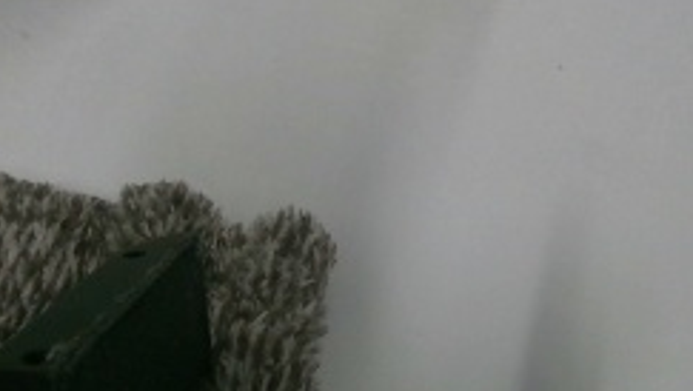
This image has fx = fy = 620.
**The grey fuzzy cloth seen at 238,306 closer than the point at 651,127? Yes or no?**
yes

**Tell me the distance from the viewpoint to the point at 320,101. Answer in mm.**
about 169 mm

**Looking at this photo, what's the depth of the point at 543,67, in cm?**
about 17.4 cm

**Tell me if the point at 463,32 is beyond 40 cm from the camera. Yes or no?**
no

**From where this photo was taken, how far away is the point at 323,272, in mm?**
about 140 mm

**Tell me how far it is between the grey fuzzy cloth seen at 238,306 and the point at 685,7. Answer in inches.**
about 6.4 in

